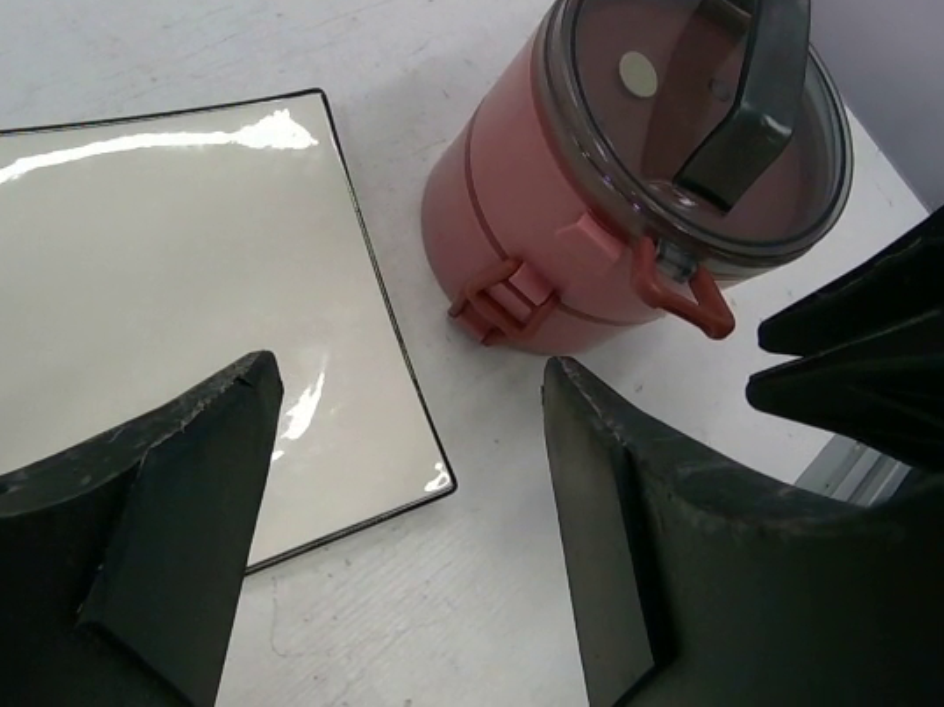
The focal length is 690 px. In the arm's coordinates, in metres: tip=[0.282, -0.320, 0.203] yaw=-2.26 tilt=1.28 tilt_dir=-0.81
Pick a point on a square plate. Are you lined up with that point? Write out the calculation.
Square plate: at (95, 304)
Going straight down, the gripper lands at: (270, 471)
Gap right in the image ≈ -0.085 m
Gap up in the image ≈ 0.070 m
Image right, in the arm's axes = (cos(yaw), sin(yaw)) = (cos(-2.26), sin(-2.26)) = (-0.636, -0.772)
Image up, in the arm's axes = (-sin(yaw), cos(yaw)) = (0.772, -0.636)
Move = gap right * image right + gap up * image up = -0.085 * (-0.636, -0.772) + 0.070 * (0.772, -0.636) = (0.108, 0.021) m
Target = tip + move = (0.282, -0.320) + (0.108, 0.021) = (0.390, -0.299) m
Distance to move = sqrt(0.108^2 + 0.021^2) = 0.110 m
Lined up (within 0.02 m)? 0.110 >= 0.02, so no
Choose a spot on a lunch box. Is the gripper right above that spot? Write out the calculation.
Lunch box: at (586, 216)
Going straight down, the gripper lands at: (270, 471)
Gap right in the image ≈ 0.087 m
Gap up in the image ≈ 0.081 m
Image right, in the arm's axes = (cos(yaw), sin(yaw)) = (cos(-2.26), sin(-2.26)) = (-0.636, -0.772)
Image up, in the arm's axes = (-sin(yaw), cos(yaw)) = (0.772, -0.636)
Move = gap right * image right + gap up * image up = 0.087 * (-0.636, -0.772) + 0.081 * (0.772, -0.636) = (0.007, -0.119) m
Target = tip + move = (0.282, -0.320) + (0.007, -0.119) = (0.289, -0.439) m
Distance to move = sqrt(0.007^2 + (-0.119)^2) = 0.119 m
Lined up (within 0.02 m)? 0.119 >= 0.02, so no
